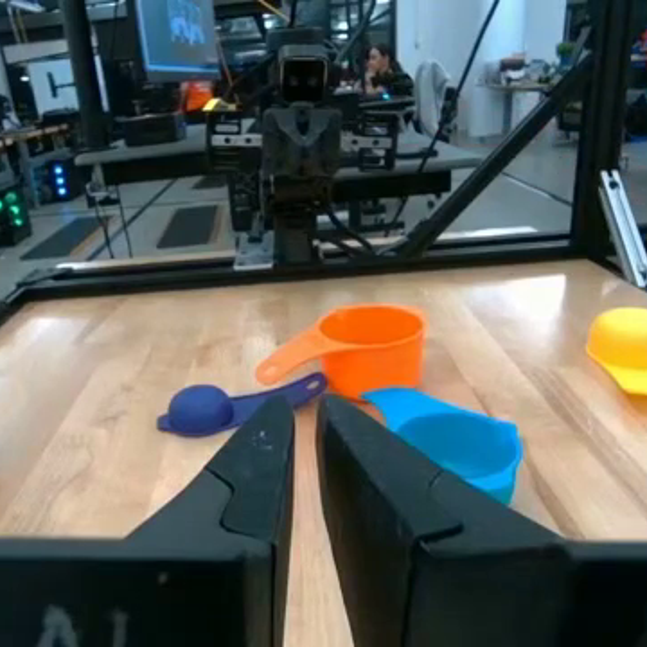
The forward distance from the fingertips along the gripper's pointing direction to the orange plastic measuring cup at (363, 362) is 299 millimetres.
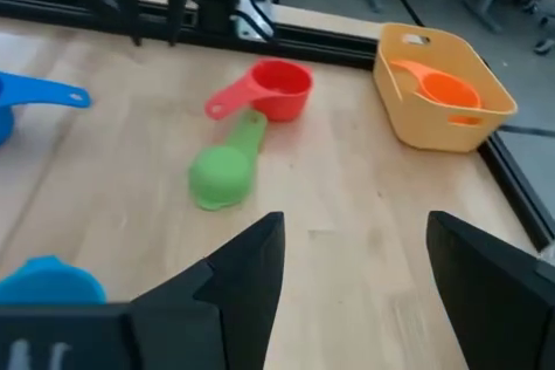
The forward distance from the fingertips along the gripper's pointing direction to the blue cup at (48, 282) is 102 millimetres.
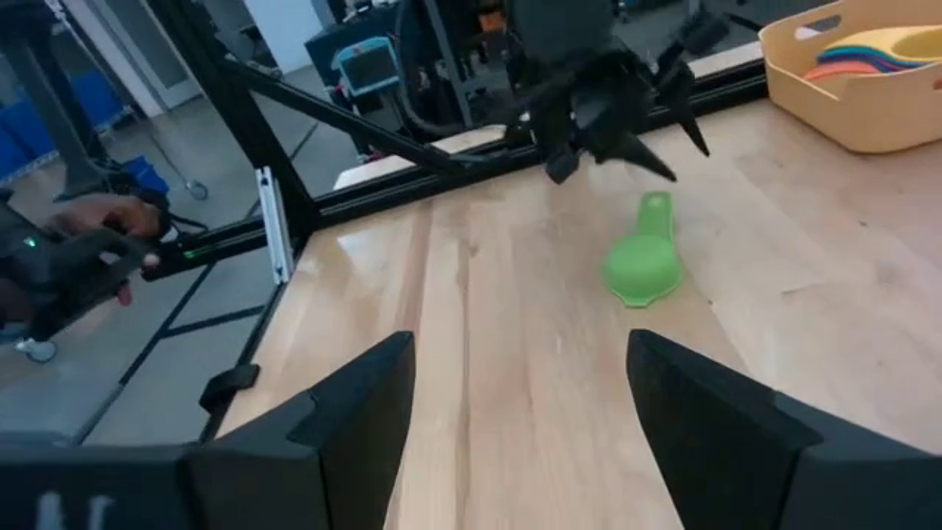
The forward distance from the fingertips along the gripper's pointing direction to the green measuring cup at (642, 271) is 243 millimetres.
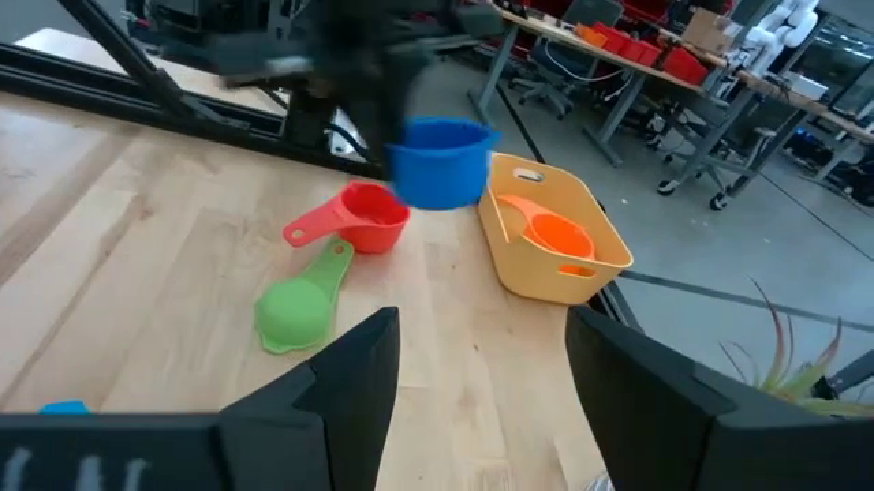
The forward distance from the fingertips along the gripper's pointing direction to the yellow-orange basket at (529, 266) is 333 millimetres.
